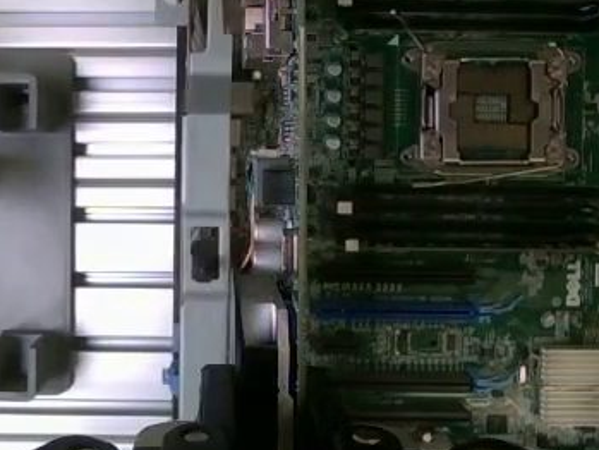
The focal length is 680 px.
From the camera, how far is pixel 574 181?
407mm

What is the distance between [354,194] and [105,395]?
7.59 inches

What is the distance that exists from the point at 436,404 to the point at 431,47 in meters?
0.204

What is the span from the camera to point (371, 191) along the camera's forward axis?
39.1 cm

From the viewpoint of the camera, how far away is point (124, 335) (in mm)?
407

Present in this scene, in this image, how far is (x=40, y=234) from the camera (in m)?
0.394

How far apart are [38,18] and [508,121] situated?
284mm

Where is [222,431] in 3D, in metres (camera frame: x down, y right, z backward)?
(0.036, -0.014, -0.119)

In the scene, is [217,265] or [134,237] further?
[134,237]

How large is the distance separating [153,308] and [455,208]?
18.6 centimetres

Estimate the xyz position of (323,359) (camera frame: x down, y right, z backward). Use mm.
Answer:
(77, 13, -399)

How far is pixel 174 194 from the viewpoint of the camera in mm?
401

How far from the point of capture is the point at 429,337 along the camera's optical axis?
406mm

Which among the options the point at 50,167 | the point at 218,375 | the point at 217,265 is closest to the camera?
the point at 218,375

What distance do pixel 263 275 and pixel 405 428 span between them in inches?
10.42

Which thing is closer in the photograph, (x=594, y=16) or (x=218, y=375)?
(x=218, y=375)

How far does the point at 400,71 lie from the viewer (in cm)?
39.0

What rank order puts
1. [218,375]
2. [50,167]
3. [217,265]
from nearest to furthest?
[218,375], [217,265], [50,167]

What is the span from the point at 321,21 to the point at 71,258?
0.667ft

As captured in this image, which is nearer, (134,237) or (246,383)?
(246,383)

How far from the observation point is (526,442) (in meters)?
0.417

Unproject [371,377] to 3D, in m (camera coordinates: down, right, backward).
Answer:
(0.087, 0.040, -0.403)

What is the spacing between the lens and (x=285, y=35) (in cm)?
17.0
